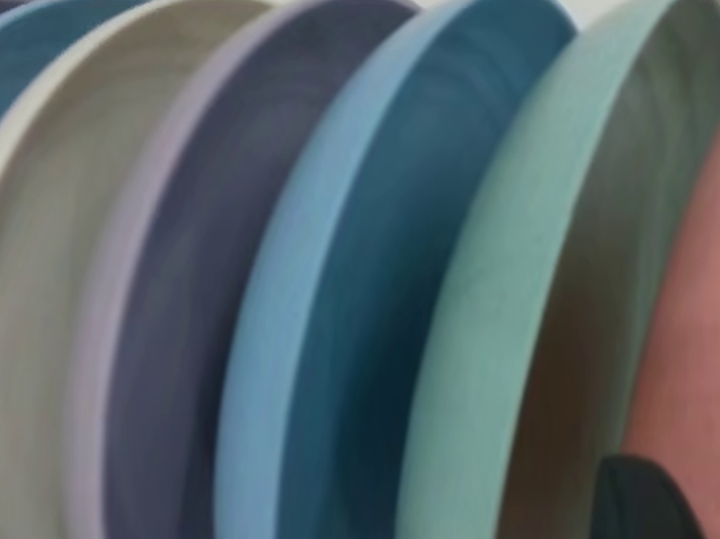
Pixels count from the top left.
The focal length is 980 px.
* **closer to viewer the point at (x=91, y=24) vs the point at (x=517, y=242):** the point at (x=517, y=242)
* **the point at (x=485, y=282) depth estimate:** 15.0 cm
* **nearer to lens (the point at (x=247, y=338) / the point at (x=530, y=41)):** the point at (x=247, y=338)
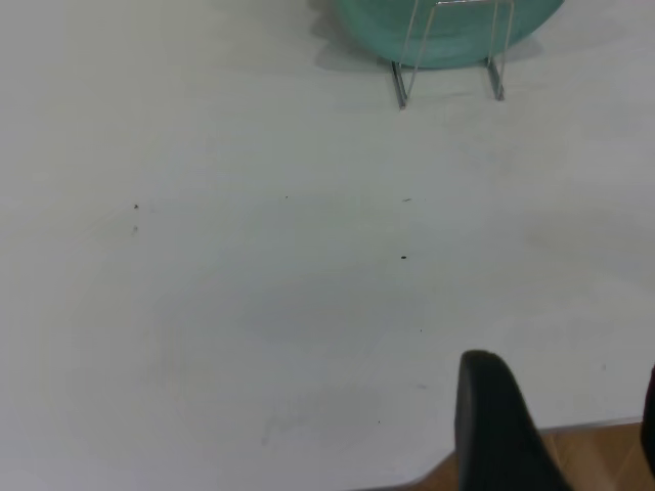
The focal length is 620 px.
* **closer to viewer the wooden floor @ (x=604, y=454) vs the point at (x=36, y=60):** the wooden floor @ (x=604, y=454)
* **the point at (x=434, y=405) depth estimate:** 42.0 cm
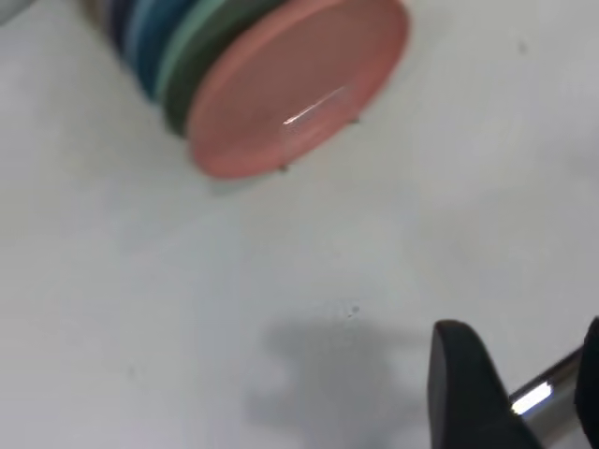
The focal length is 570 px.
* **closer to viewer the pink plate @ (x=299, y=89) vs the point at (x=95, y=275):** the pink plate @ (x=299, y=89)
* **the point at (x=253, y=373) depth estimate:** 52.0 cm
